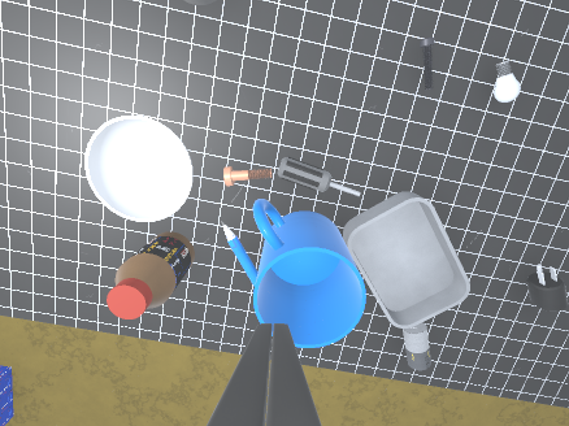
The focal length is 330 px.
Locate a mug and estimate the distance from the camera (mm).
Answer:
(307,278), 362 mm

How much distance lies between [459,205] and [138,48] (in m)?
0.349

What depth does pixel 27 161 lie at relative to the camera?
1.114 feet

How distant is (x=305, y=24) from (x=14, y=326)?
4.782ft

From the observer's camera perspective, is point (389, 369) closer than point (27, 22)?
No

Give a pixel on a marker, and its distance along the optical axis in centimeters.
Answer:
[240,253], 34.9 centimeters

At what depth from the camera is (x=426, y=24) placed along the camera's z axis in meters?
0.302

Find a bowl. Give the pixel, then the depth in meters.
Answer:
(138, 168), 0.335 meters

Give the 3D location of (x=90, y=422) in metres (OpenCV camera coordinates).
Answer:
(-0.770, 0.836, 1.316)

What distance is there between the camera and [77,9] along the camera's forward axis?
1.001 ft

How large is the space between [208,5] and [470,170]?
295 millimetres

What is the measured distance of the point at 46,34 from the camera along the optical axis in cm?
31.1

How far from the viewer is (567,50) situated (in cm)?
30.5

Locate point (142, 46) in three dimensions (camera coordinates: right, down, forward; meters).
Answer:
(-0.129, -0.151, 0.311)

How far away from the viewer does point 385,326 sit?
0.381 m

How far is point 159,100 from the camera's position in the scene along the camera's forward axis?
0.323 m

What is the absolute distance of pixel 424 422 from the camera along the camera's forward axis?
1298mm

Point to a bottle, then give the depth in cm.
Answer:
(151, 275), 27.7 cm

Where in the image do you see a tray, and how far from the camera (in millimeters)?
(407,259), 356 millimeters

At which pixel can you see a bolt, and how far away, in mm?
(244, 174), 325 mm

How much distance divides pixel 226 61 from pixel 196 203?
139mm
